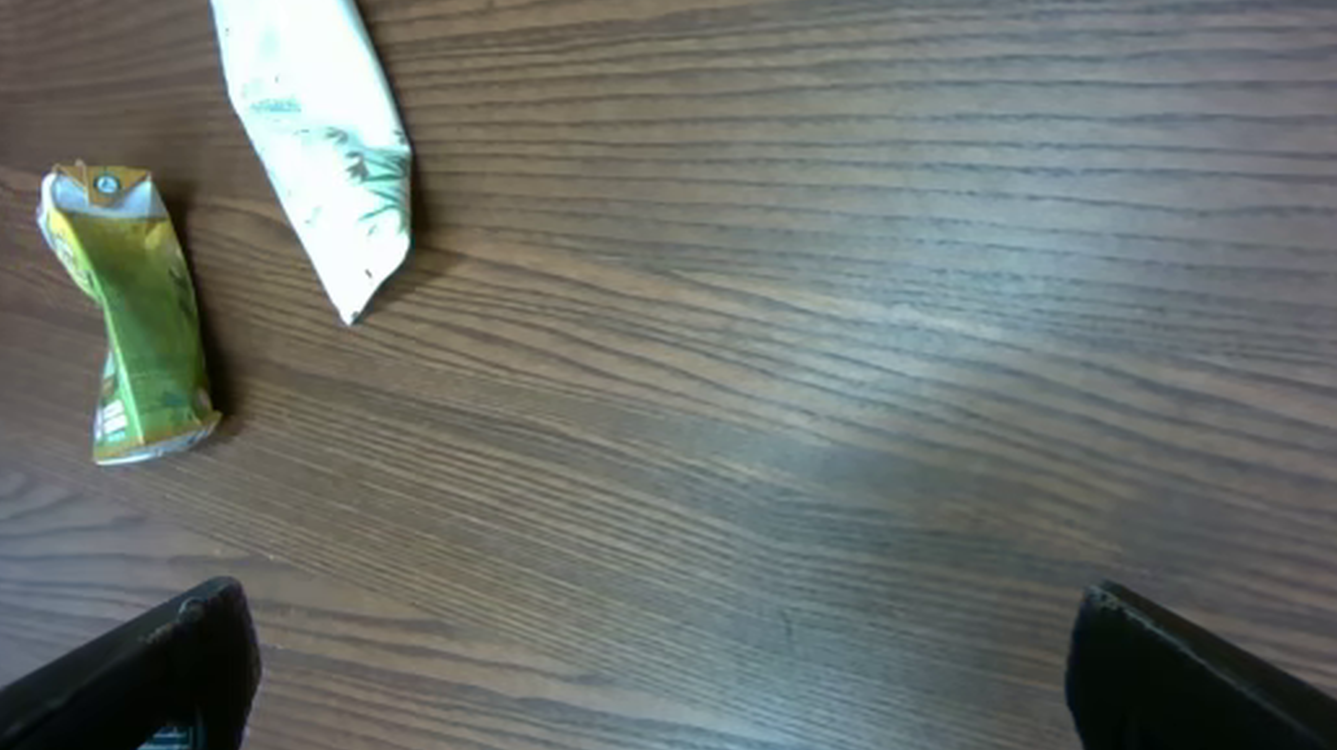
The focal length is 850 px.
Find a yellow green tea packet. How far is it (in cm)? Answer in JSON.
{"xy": [102, 216], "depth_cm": 37.9}
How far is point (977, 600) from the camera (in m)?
0.289
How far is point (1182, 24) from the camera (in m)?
0.274
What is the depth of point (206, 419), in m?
0.380
